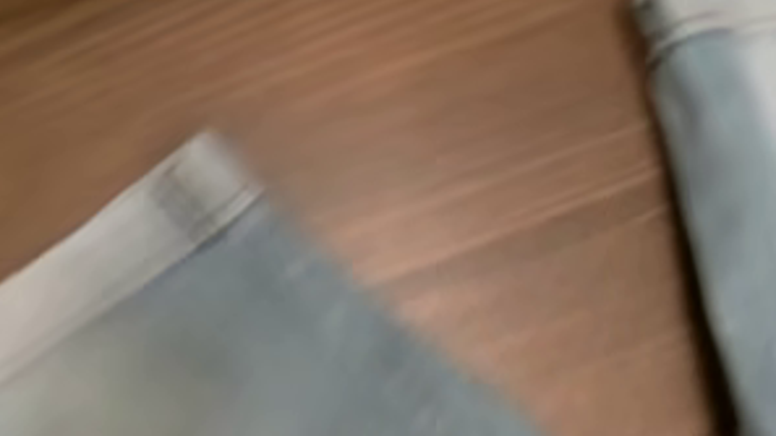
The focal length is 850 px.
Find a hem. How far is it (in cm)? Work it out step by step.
Location: (192, 197)
Opposite edges: (13, 276), (59, 339)
Size in pixels = √((59 − 13)² + (339 − 276)²) = 78 px
Actual size ≈ 3.3 cm
Distance = focal length × actual size ÷ size in pixels = 850 × 3.3 ÷ 78 = 36.0 cm
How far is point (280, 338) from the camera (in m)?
0.345
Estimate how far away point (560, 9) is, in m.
0.384
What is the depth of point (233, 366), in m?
0.342
